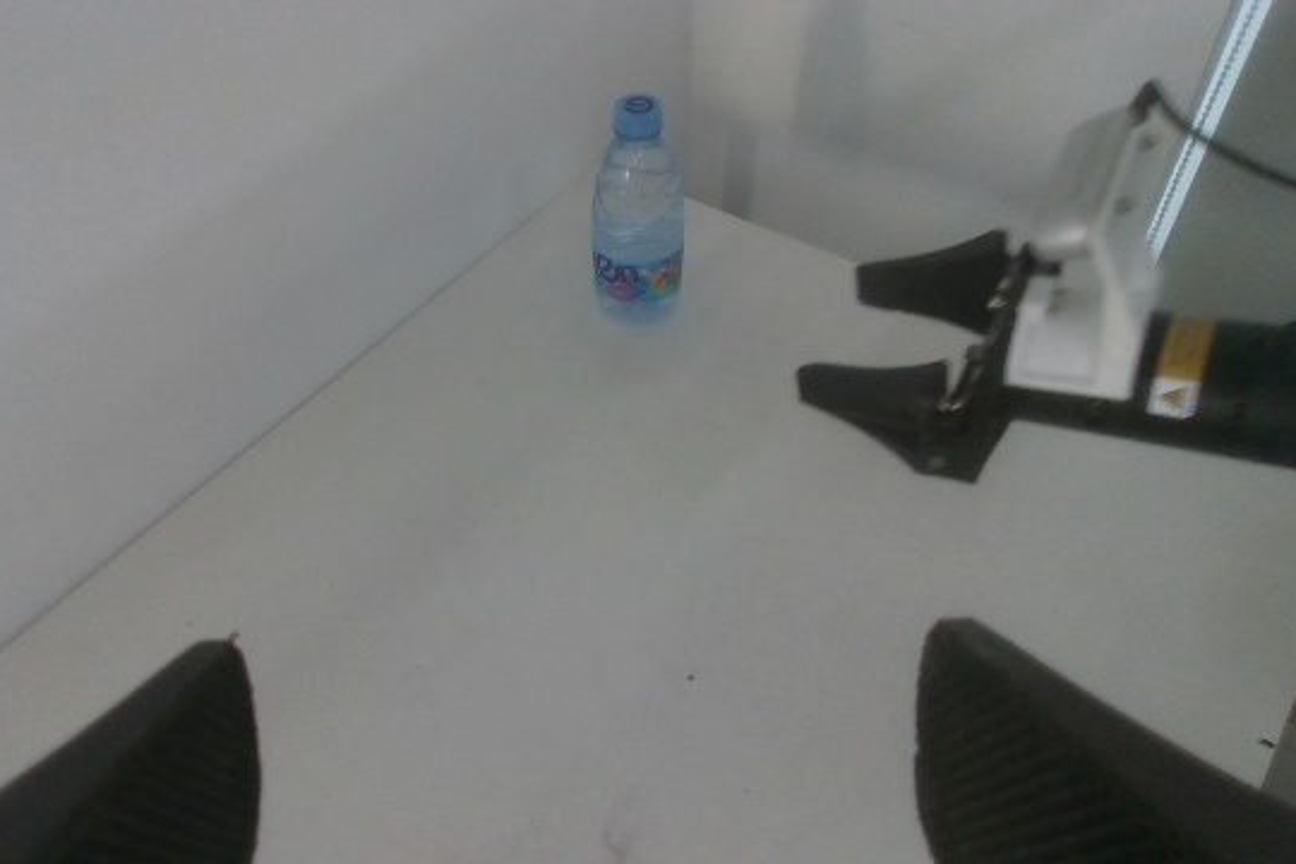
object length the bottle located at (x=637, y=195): 161 mm
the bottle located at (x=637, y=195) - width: 61 mm
